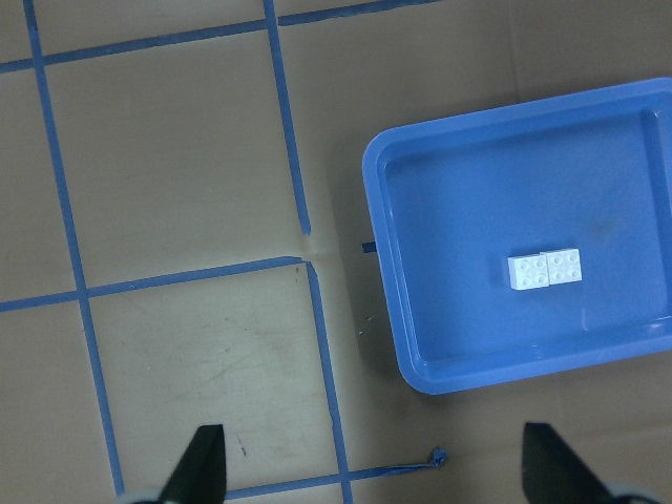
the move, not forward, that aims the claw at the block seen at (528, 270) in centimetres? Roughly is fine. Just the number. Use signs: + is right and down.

[18, 0]

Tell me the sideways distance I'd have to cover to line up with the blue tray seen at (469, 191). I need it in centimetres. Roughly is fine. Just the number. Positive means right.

12

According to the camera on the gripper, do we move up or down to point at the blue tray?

up

